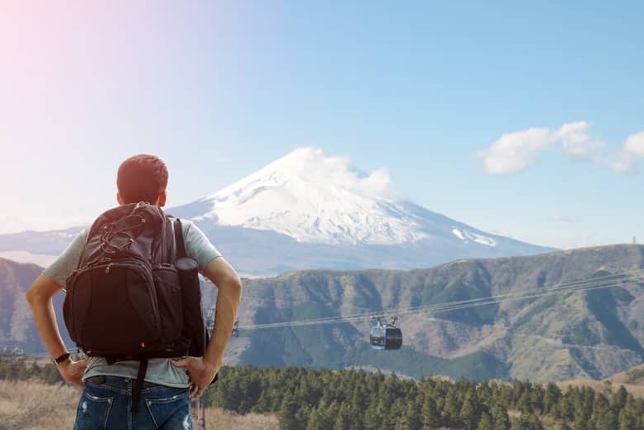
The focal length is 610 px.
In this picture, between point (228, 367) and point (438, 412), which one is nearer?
point (438, 412)

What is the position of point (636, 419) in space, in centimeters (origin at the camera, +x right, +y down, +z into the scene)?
(1591, 1037, 3100)

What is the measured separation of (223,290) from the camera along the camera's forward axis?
3.12 metres

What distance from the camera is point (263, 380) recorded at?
1416 inches

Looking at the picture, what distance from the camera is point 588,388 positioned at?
40009 millimetres

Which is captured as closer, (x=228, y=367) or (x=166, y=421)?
(x=166, y=421)

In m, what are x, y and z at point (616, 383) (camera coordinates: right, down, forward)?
(36.43, 20.84, 75.73)

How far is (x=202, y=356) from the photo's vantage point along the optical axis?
315 cm

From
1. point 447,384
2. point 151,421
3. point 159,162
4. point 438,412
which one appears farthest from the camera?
point 447,384

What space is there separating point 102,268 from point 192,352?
0.64 meters

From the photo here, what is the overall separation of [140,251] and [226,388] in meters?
32.8

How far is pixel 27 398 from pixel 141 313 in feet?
60.7

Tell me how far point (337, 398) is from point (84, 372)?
3349 cm

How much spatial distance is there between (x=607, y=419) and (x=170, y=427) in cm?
3125

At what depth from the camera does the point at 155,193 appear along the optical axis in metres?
3.39

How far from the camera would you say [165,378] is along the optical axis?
9.83ft

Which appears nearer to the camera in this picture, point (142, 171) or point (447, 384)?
point (142, 171)

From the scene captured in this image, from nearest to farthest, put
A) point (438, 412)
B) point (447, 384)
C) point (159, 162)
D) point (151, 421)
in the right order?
point (151, 421)
point (159, 162)
point (438, 412)
point (447, 384)

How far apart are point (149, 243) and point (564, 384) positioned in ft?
250

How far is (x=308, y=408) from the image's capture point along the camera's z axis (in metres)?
29.3

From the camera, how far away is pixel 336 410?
94.6 ft

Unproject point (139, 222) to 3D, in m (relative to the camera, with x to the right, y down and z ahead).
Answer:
(-0.95, 0.04, 3.16)

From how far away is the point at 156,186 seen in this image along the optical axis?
11.1 ft
